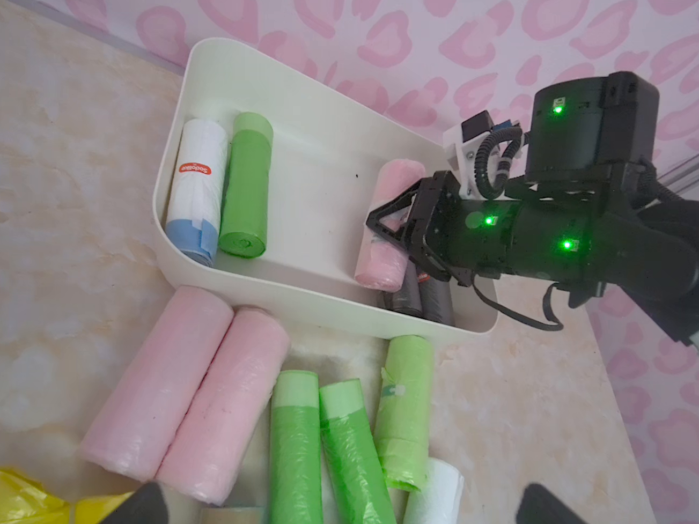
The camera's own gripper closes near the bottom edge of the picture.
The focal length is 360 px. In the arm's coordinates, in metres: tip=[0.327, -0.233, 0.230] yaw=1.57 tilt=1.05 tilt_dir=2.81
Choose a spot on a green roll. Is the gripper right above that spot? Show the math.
Green roll: pixel (247, 183)
Spot straight below the gripper: (201, 506)
Gap right in the picture ~ -0.007 m, after correcting for the viewing angle (in raw pixels, the point is right of the landing spot)
Gap up in the picture ~ 0.254 m
Picture right, in the arm's axes = (cos(yaw), sin(yaw)) = (cos(1.57), sin(1.57)) = (0.001, 1.000)
Picture up, in the arm's axes = (-sin(yaw), cos(yaw)) = (-1.000, 0.001)
Move = gap right * picture right + gap up * picture up = -0.007 * (0.001, 1.000) + 0.254 * (-1.000, 0.001) = (-0.254, -0.007) m
New position = tip + move = (0.327, -0.233) + (-0.254, -0.007) = (0.073, -0.240) m
Distance to move = sqrt((-0.254)**2 + (-0.007)**2) = 0.254 m
Lined up (within 0.02 m)? 0.254 >= 0.02, so no
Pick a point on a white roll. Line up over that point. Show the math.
White roll: pixel (197, 183)
Spot straight below the gripper: (201, 506)
Gap right in the picture ~ -0.048 m
Gap up in the picture ~ 0.232 m
Picture right, in the arm's axes = (cos(yaw), sin(yaw)) = (cos(1.57), sin(1.57)) = (0.001, 1.000)
Picture up, in the arm's axes = (-sin(yaw), cos(yaw)) = (-1.000, 0.001)
Move = gap right * picture right + gap up * picture up = -0.048 * (0.001, 1.000) + 0.232 * (-1.000, 0.001) = (-0.232, -0.048) m
New position = tip + move = (0.327, -0.233) + (-0.232, -0.048) = (0.095, -0.281) m
Distance to move = sqrt((-0.232)**2 + (-0.048)**2) = 0.237 m
Lined up to begin with (within 0.02 m)? 0.237 >= 0.02, so no
